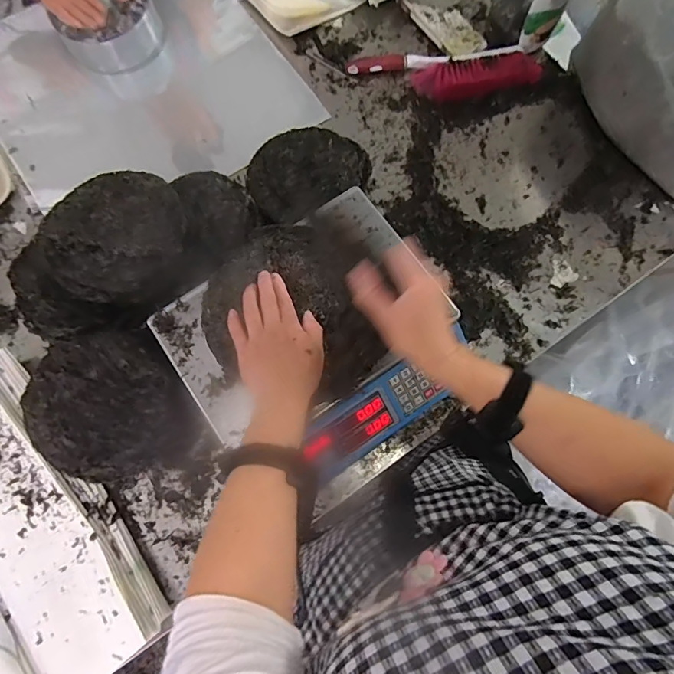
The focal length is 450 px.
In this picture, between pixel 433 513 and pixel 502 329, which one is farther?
pixel 502 329

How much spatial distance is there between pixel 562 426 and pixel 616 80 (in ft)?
2.228

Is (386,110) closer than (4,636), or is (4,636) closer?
(4,636)

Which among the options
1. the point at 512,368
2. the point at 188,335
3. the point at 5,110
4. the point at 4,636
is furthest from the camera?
the point at 5,110

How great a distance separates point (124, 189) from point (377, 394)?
19.46 inches

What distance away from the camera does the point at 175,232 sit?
2.216 feet

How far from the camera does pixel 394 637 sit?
8.58 inches

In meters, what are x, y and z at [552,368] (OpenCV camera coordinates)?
(0.500, 0.072, 1.032)

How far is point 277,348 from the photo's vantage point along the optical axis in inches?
18.41

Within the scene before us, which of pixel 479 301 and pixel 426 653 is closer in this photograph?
pixel 426 653

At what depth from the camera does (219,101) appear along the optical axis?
1.013 metres

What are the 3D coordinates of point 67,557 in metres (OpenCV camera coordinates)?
(-0.395, 0.323, 0.653)

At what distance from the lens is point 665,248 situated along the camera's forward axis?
820 millimetres

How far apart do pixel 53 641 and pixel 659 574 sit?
760mm

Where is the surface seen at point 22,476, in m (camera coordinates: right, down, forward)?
(-0.479, 0.212, 0.678)

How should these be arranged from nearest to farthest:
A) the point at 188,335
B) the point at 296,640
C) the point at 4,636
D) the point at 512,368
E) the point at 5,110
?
the point at 296,640
the point at 512,368
the point at 188,335
the point at 4,636
the point at 5,110

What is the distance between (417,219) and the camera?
32.35 inches

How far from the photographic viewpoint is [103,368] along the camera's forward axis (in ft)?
2.020

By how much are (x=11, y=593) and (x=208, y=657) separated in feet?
1.942

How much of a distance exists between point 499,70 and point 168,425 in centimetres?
88.0

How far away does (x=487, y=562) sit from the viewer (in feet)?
0.846

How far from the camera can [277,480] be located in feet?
1.213

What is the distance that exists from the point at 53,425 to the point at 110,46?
0.765 metres
